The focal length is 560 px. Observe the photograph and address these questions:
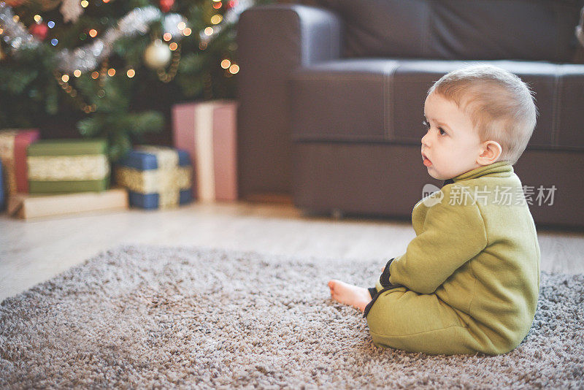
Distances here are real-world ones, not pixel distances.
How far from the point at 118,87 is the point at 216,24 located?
0.45m

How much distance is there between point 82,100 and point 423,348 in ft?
5.63

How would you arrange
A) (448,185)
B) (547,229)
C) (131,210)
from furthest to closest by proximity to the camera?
(131,210) > (547,229) > (448,185)

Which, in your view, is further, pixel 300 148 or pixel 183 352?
pixel 300 148

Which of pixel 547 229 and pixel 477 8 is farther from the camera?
pixel 477 8

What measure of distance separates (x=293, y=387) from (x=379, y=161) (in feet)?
3.31

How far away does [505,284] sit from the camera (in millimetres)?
923

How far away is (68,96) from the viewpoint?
6.99 feet

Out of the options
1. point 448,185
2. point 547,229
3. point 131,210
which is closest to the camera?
point 448,185

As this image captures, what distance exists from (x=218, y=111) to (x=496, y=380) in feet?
4.86

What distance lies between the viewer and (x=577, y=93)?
1521 millimetres

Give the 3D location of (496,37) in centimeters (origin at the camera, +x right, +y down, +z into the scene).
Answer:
(75, -58, 208)

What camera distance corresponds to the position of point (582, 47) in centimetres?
184

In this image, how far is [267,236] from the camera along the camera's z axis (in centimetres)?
168

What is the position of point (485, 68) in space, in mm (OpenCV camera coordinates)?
(322, -210, 934)

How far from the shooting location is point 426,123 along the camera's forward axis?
101cm

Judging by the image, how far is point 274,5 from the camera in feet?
6.30

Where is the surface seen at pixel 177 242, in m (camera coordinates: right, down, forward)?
(-0.33, 0.14, 1.63)

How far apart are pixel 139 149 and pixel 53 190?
352mm

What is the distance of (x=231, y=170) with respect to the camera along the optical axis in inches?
83.2

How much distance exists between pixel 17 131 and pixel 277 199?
101 centimetres

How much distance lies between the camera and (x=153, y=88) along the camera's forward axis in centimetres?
247

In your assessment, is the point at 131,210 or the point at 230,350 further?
the point at 131,210
